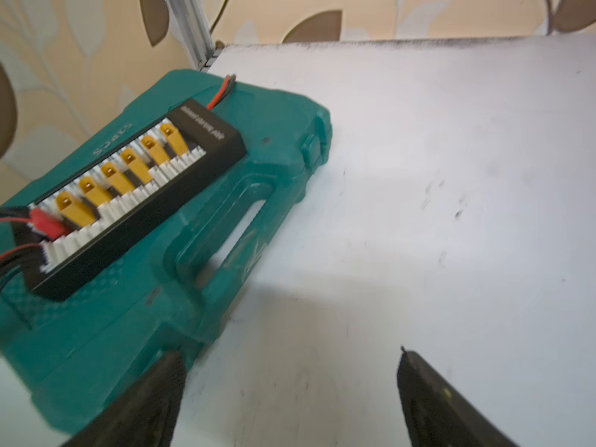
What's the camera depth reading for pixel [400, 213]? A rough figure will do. Around 8 inches.
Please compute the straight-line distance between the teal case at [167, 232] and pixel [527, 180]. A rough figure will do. Around 11 inches.
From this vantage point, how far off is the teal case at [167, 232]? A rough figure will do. Around 6 inches.
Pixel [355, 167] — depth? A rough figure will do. Around 9 inches.
